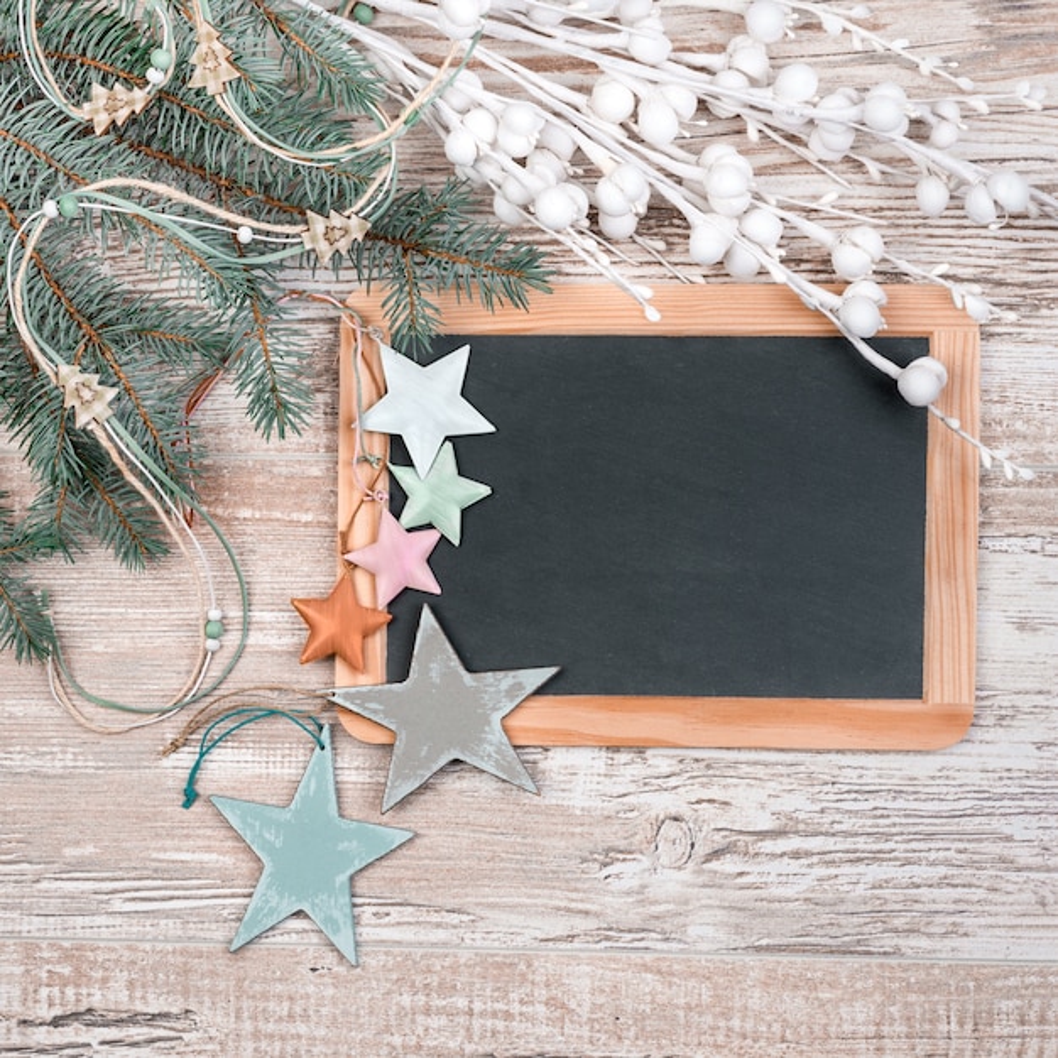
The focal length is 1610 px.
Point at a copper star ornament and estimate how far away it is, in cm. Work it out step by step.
Location: (338, 624)
Edge pixels: (310, 629), (391, 617)
Size in pixels = sqrt((391 - 310)^2 + (629 - 617)^2) = 82 px
Actual size: about 3.3 cm
Depth = focal length * actual size / size in pixels = 1610 * 3.3 / 82 = 64.8 cm
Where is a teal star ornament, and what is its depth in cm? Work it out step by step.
Location: (308, 854)
Edge pixels: (305, 911), (325, 725)
Size in pixels = sqrt((325 - 305)^2 + (911 - 725)^2) = 187 px
Actual size: about 7.7 cm
Depth = focal length * actual size / size in pixels = 1610 * 7.7 / 187 = 66.3 cm
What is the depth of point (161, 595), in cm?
67.5
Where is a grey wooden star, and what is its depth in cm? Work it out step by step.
Location: (445, 714)
Edge pixels: (332, 700), (550, 678)
Size in pixels = sqrt((550 - 332)^2 + (700 - 678)^2) = 219 px
Actual size: about 8.9 cm
Depth = focal length * actual size / size in pixels = 1610 * 8.9 / 219 = 65.4 cm
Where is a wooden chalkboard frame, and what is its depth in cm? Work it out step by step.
Location: (732, 715)
Edge pixels: (342, 421), (976, 594)
Size in pixels = sqrt((976 - 342)^2 + (594 - 421)^2) = 657 px
Actual size: about 26.7 cm
Depth = focal length * actual size / size in pixels = 1610 * 26.7 / 657 = 65.4 cm
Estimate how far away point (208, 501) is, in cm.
67.1
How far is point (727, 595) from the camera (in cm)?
65.4
